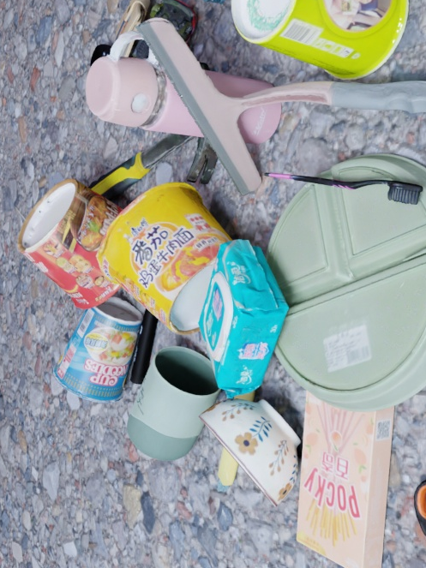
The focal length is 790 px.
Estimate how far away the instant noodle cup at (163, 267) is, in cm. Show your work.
Edge pixels: (109, 225), (203, 303)
True size across the line of sight ≈ 12.9 cm
Apparent size = √((203 - 109)² + (303 - 225)²) = 122 px
Depth = focal length × true size / apparent size = 790 × 12.9 / 122 = 83.5 cm
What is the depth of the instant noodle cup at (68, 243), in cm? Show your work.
Edge pixels: (75, 179), (75, 305)
True size across the line of sight ≈ 15.4 cm
Apparent size = 305 - 179 = 126 px
Depth = focal length × true size / apparent size = 790 × 15.4 / 126 = 96.6 cm
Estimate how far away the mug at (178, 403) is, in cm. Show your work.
Edge pixels: (196, 350), (149, 457)
True size across the line of sight ≈ 13.2 cm
Apparent size = √((196 - 149)² + (457 - 350)²) = 117 px
Depth = focal length × true size / apparent size = 790 × 13.2 / 117 = 89.1 cm
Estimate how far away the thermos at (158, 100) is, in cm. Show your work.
Edge pixels: (85, 82), (280, 119)
True size across the line of sight ≈ 19.1 cm
Apparent size = √((280 - 85)² + (119 - 82)²) = 198 px
Depth = focal length × true size / apparent size = 790 × 19.1 / 198 = 76.2 cm
